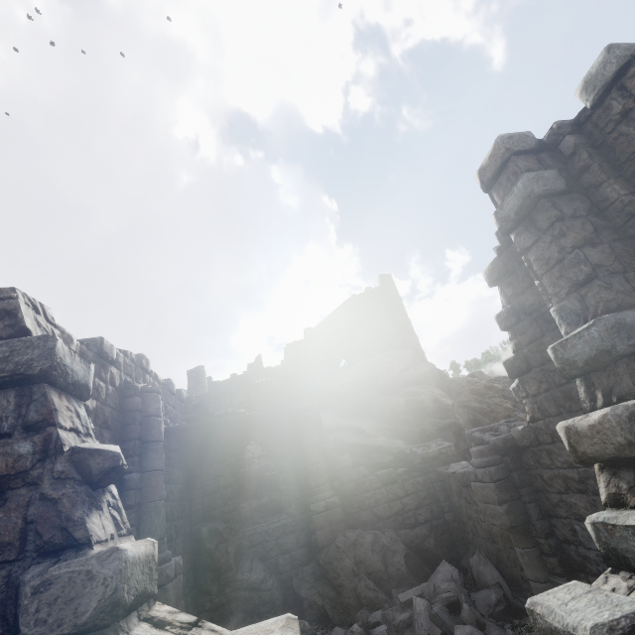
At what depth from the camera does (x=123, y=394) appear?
7465 mm

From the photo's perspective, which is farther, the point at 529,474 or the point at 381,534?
the point at 381,534

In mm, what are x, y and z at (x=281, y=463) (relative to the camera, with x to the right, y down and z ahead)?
(-1348, 5448, 11820)

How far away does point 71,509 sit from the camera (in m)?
2.53

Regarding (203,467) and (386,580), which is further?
(203,467)

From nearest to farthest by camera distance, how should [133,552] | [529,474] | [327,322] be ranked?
[133,552] → [529,474] → [327,322]

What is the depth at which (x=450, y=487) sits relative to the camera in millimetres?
11055

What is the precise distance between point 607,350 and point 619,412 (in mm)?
752

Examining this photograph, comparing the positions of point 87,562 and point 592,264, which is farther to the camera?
point 592,264

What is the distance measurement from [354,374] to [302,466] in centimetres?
1278

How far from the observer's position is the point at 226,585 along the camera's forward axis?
9.76 meters

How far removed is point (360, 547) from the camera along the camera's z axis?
9703mm

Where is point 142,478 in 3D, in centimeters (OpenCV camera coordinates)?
(-382, 352, 693)

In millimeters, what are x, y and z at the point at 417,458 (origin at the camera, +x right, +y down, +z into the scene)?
(4004, 5678, 12750)

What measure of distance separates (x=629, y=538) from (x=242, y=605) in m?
10.7

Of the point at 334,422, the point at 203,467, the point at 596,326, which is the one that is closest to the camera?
the point at 596,326

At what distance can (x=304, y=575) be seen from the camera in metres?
10.2

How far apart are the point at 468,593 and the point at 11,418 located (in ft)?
36.1

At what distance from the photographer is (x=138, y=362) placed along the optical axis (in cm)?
866

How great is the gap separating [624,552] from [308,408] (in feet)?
22.2

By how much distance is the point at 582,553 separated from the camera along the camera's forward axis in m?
6.23

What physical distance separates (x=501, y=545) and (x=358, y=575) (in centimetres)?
411

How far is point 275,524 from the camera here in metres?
11.0
